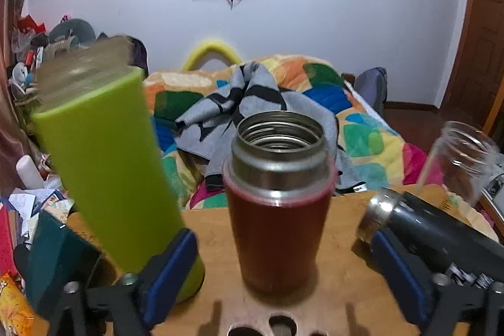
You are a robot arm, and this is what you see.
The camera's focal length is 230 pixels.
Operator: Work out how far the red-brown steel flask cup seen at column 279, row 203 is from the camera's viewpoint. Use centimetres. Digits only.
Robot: 9.8
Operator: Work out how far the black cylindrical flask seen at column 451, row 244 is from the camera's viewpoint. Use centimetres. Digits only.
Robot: 13.5
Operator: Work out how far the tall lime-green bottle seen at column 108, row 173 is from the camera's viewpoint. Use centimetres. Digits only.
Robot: 7.8
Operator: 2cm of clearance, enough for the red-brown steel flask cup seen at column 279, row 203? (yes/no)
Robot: No
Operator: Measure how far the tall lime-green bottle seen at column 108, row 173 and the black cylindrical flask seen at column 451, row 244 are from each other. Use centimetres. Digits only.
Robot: 21.6
